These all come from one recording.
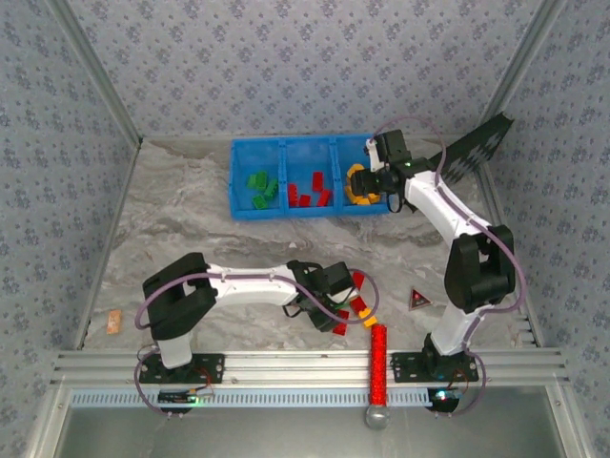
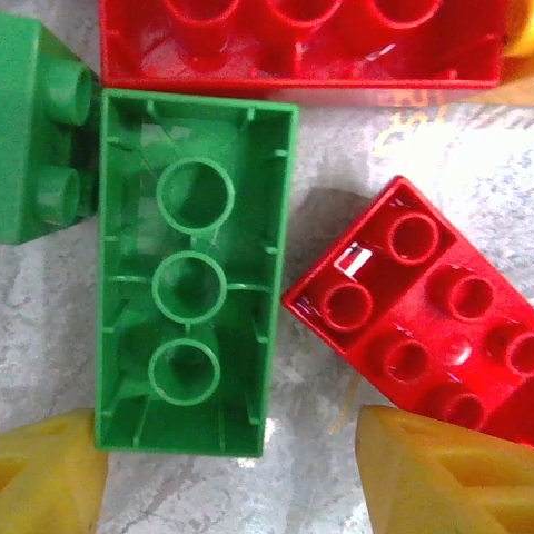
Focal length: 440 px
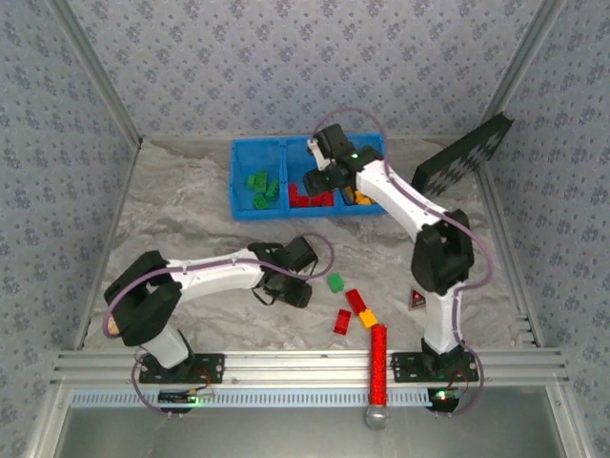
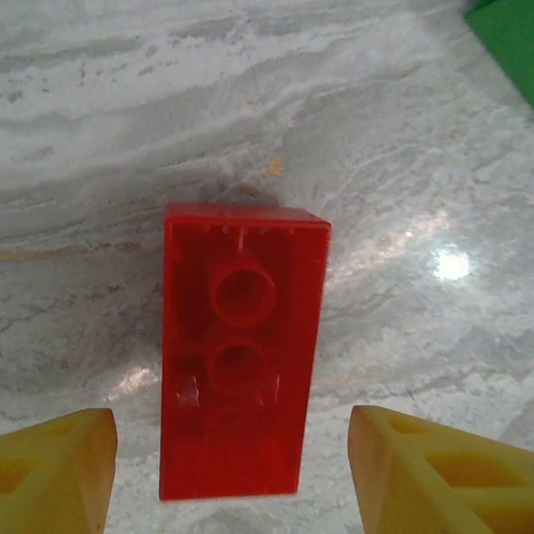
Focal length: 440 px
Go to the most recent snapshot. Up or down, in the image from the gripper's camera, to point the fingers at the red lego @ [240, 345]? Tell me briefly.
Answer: Nudge it up.
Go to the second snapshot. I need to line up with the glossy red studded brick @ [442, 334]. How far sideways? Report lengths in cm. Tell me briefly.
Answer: Maybe 4.0 centimeters right.
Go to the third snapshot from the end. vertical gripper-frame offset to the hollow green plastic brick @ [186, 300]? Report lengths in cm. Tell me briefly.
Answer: That's 2.6 centimeters up, gripper frame.
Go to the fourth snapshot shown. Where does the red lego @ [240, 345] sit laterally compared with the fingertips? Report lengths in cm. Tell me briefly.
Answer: 0.2 centimeters right, roughly.
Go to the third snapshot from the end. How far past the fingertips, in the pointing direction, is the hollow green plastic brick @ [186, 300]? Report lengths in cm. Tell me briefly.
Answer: I'd say 1.1 centimeters.
